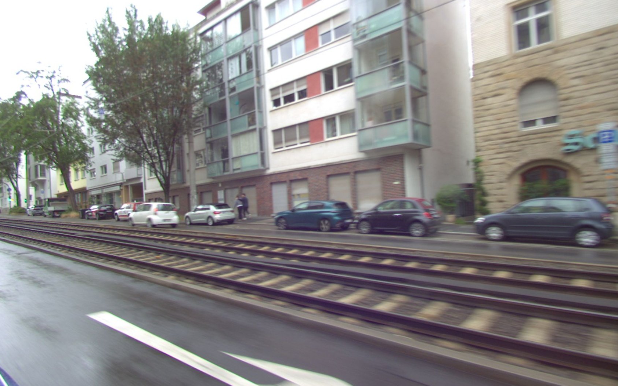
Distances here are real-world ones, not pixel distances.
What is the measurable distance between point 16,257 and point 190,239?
605 centimetres

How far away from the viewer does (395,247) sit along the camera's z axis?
11.8 metres

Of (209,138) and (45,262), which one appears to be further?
(209,138)

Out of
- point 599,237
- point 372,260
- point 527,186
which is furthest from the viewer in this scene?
point 527,186

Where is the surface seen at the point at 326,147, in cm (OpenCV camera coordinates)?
(106, -270, 2253)

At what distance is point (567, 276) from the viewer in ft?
23.7

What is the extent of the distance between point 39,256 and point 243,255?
265 inches

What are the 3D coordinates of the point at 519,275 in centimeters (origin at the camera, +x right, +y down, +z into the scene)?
(430, 164, 766)

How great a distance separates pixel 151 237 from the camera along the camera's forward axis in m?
17.6

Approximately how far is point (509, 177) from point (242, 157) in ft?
55.7

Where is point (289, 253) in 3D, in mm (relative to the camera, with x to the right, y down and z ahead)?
(-633, 1852, 11537)

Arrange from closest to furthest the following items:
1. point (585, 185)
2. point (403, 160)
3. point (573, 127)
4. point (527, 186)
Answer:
point (573, 127) → point (585, 185) → point (527, 186) → point (403, 160)

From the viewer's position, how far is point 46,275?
8.09 meters

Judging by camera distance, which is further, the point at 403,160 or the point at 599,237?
the point at 403,160

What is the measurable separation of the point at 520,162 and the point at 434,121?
322 inches

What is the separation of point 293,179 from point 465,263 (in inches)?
657

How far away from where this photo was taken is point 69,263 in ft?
31.9

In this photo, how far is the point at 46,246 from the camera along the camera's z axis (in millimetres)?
14095

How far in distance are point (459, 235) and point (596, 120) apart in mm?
5730

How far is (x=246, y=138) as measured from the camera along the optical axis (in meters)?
26.5

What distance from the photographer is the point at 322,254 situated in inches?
430

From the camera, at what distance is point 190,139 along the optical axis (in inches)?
1069

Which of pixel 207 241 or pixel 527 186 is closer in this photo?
pixel 207 241
